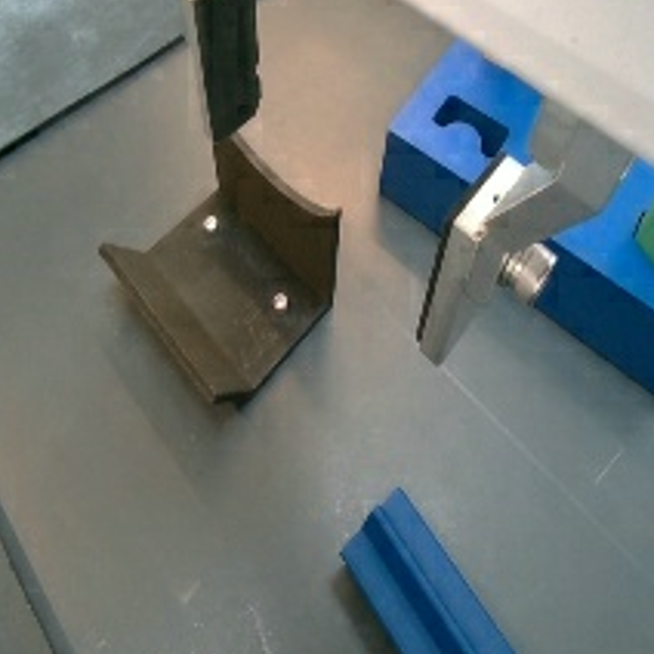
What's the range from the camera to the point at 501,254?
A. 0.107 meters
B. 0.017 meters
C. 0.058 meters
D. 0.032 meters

A

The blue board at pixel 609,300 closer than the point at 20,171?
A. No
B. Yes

B

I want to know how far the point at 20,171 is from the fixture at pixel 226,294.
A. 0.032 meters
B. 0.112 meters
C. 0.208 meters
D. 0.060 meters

C

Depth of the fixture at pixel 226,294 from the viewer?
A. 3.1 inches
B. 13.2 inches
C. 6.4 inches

B

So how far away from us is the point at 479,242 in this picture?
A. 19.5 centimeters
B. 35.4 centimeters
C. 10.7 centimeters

C

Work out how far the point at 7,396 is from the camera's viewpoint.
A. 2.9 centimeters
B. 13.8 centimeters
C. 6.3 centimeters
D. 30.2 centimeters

D

